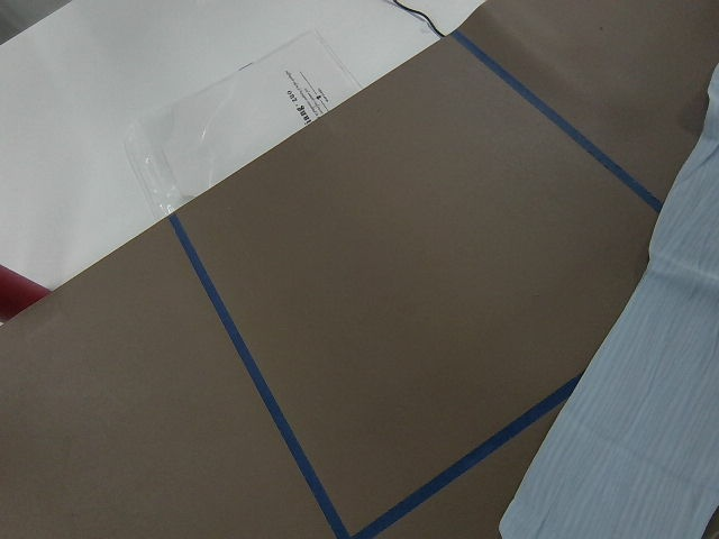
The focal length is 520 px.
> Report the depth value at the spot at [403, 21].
Approximately 80.0 cm.
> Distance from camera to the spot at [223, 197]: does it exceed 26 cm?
Yes.
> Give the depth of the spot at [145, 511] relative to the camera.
Roughly 46.9 cm.
